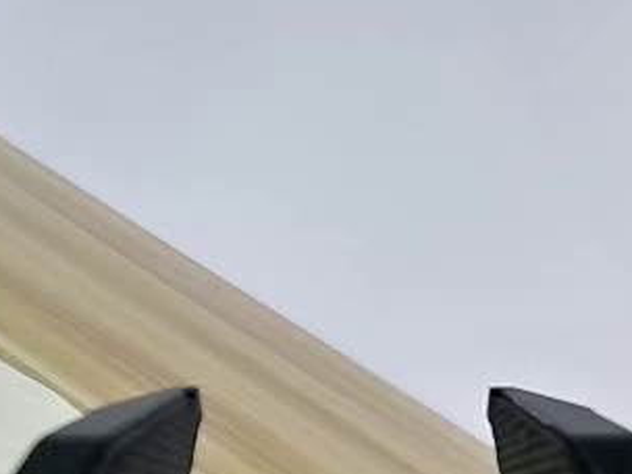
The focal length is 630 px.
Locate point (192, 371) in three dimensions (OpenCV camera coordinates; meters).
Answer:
(-0.091, 0.098, 0.452)

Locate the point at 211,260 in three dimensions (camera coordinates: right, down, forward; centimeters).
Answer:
(-10.5, 2.4, 63.3)

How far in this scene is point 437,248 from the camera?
58.1cm

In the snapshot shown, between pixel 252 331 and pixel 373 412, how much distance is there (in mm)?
132

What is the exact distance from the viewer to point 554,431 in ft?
0.241

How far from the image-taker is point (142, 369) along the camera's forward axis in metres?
0.415

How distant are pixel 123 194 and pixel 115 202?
0.60 inches

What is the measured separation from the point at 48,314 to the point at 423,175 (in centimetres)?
33.4

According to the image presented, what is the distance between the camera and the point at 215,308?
0.573 meters

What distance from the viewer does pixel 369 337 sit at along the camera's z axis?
601mm

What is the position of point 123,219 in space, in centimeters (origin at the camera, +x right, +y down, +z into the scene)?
(-19.4, -1.7, 64.1)

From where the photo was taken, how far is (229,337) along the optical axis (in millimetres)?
538

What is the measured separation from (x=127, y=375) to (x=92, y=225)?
0.772ft

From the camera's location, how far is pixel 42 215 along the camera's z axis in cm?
56.2

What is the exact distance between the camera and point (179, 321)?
1.699ft

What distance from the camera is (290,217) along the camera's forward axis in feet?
2.000
